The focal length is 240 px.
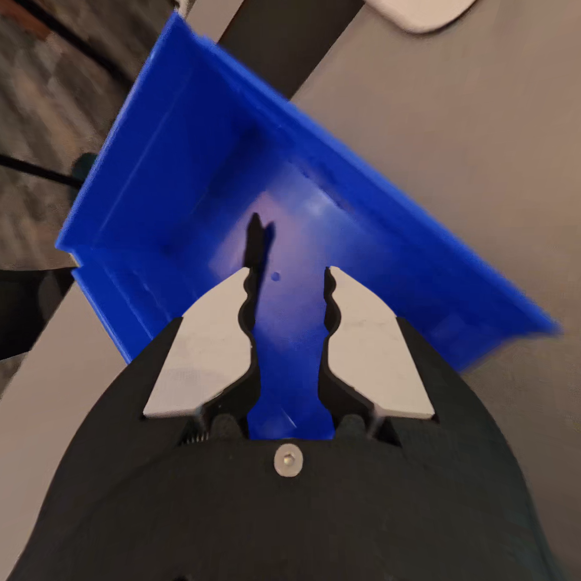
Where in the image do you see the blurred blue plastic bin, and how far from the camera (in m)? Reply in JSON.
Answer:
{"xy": [195, 151], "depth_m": 0.238}

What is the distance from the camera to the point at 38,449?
530mm

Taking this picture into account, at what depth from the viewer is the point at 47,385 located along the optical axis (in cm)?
50.4

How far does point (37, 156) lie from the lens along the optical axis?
5.500 feet

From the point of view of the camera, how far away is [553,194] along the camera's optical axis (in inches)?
6.77

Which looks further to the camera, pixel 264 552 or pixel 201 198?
pixel 201 198

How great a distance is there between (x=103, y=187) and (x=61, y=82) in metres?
2.214

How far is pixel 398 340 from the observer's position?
0.078 metres

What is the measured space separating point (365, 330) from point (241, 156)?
0.252 metres

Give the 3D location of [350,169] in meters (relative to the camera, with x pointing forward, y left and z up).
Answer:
(0.133, -0.033, 0.066)

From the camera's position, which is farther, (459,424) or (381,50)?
(381,50)

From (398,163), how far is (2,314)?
103.6cm

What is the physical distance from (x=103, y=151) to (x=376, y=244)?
0.236m

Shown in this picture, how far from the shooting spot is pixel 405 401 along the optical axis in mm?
60

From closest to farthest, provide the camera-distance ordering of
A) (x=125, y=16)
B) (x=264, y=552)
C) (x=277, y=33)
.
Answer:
(x=264, y=552) < (x=277, y=33) < (x=125, y=16)

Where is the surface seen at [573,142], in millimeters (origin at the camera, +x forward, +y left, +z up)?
(168, -195, 102)

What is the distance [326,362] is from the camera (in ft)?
0.230

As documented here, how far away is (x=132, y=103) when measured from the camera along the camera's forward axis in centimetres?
18.3
